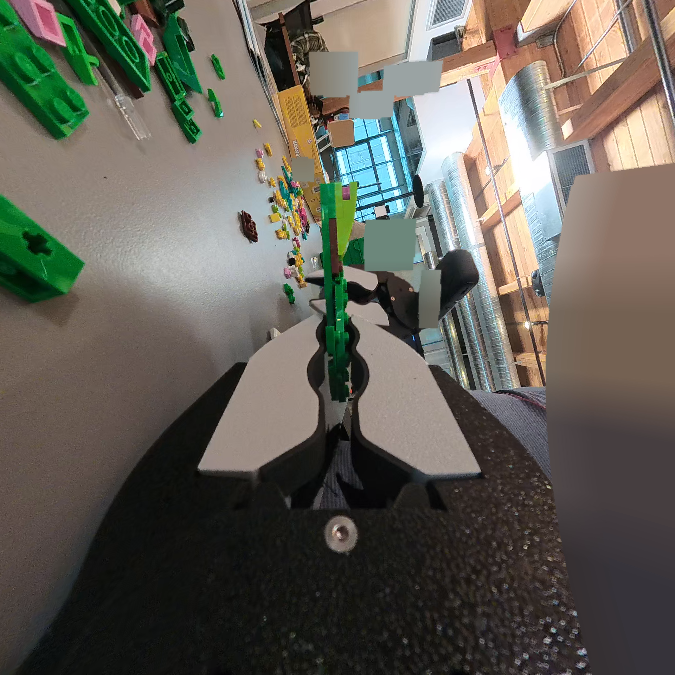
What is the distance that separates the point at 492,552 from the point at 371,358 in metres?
0.059

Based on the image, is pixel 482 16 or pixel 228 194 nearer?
pixel 228 194

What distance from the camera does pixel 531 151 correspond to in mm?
2556

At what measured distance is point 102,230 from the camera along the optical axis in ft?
0.260

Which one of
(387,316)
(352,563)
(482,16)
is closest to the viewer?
(352,563)

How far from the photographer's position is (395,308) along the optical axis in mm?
325

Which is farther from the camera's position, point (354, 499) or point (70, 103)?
point (354, 499)

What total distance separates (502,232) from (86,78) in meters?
5.778

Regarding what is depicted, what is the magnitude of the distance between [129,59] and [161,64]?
45 millimetres

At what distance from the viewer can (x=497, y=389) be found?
499.3cm

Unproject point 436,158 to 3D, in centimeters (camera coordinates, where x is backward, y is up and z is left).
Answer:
(-485.2, 307.5, -170.2)

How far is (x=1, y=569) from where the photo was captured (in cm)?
4.5

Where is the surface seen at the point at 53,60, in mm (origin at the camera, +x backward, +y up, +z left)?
(-77, 76, 78)

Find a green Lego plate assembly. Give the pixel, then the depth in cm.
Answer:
(335,292), 11.3 cm

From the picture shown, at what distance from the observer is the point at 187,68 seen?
14.9 centimetres

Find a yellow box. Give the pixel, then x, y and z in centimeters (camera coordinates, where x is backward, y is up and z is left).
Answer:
(297,120), at (-60.5, 46.3, 8.5)

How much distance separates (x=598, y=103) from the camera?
7.660ft

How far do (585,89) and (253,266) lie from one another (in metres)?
4.348

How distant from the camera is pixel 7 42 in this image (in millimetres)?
63
